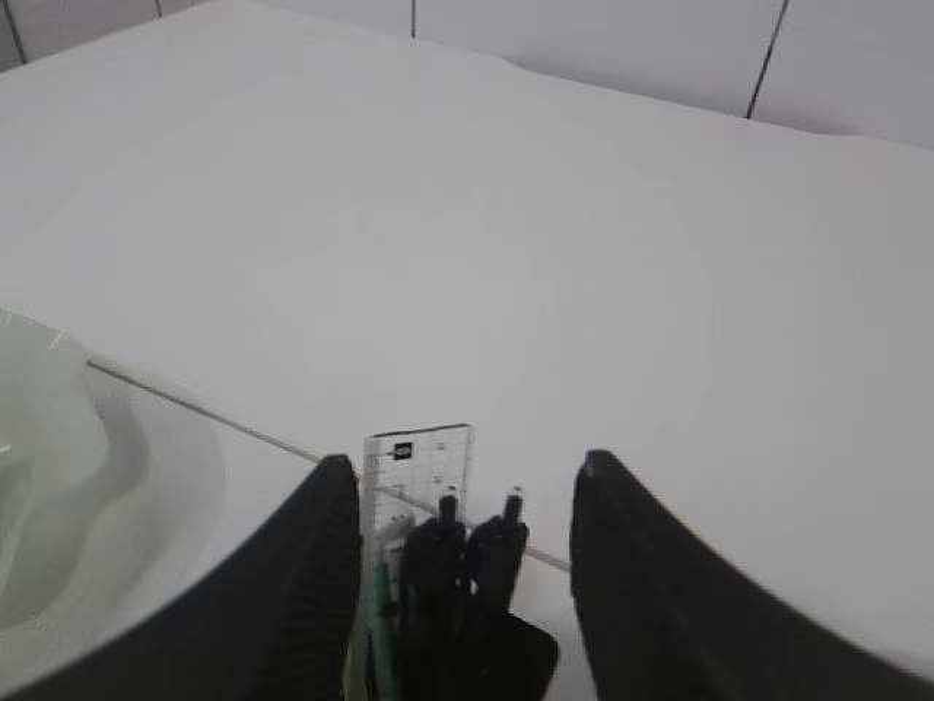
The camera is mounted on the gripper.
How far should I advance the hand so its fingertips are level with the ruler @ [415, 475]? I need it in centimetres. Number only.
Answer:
5.6
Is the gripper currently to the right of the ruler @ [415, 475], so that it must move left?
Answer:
Yes
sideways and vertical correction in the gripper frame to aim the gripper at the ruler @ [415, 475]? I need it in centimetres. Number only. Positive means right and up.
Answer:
-1.2, -4.2
